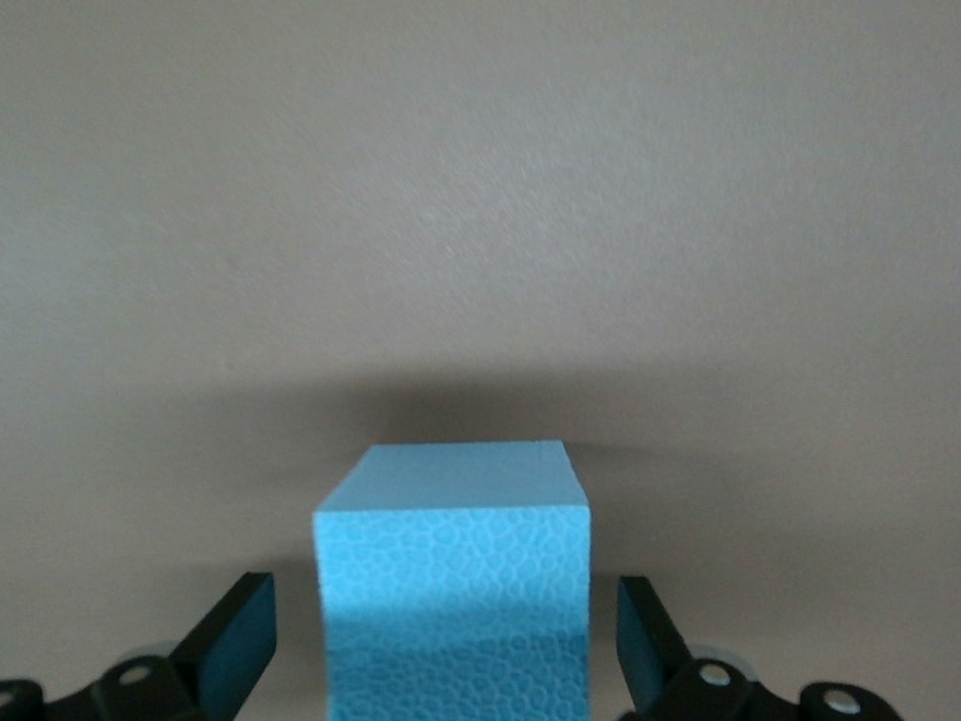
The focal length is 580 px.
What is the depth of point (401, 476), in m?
0.139
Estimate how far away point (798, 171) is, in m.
0.156
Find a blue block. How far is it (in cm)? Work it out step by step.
Location: (455, 544)
Opposite edges: (320, 581), (587, 581)
Span in the image = 587 - 320 = 267 px
Physical span ≈ 5.4 cm
Distance = focal length × physical span / span in the image = 580 × 5.4 / 267 = 11.7 cm
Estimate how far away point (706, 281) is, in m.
0.160
